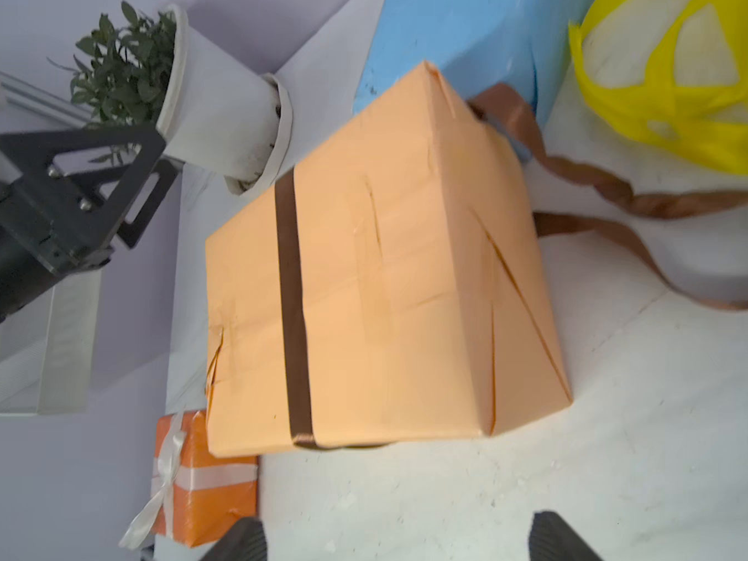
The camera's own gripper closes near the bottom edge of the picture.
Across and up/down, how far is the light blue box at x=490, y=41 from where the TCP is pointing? right 56 millimetres and up 130 millimetres
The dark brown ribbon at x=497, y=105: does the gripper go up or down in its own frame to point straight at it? up
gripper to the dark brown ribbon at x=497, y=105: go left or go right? right
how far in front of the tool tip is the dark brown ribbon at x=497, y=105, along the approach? approximately 173 millimetres
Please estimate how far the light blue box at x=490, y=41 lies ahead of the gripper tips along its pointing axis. approximately 209 millimetres
